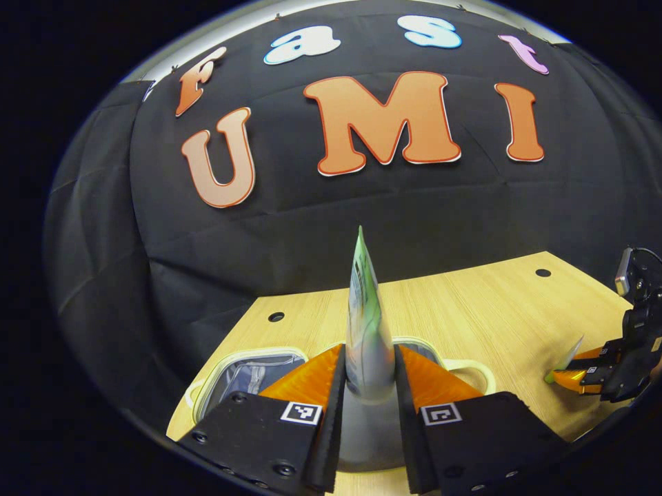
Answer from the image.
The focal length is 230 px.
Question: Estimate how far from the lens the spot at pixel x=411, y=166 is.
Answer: approximately 50.1 cm

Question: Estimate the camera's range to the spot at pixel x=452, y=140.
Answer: approximately 44.5 cm

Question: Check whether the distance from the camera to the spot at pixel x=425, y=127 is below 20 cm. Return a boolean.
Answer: false

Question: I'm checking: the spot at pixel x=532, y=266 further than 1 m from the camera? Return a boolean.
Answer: false

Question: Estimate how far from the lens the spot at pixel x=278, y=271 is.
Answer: approximately 74.0 cm

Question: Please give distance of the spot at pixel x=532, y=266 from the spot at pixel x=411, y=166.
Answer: approximately 56.3 cm

